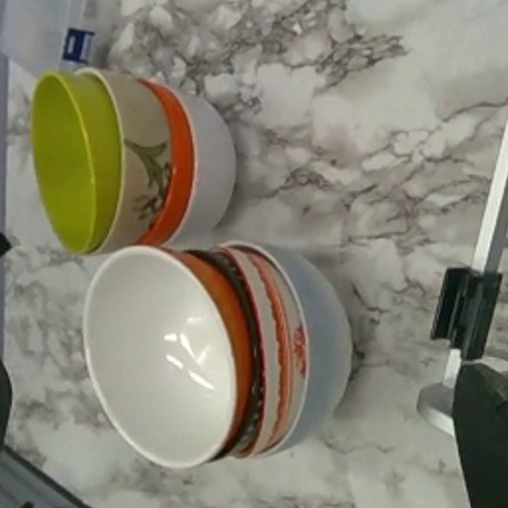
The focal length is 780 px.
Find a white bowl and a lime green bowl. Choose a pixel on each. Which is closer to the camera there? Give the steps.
White bowl: at (157, 340), depth ≈ 44.9 cm
Lime green bowl: at (64, 185), depth ≈ 52.4 cm
Depths: 44.9 < 52.4
Closer: white bowl
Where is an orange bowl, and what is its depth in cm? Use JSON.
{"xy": [165, 225], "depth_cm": 48.4}
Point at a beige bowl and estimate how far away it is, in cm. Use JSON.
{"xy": [139, 112], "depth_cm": 45.9}
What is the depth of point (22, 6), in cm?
68.5
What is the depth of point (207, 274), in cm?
38.2
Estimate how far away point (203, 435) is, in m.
0.416
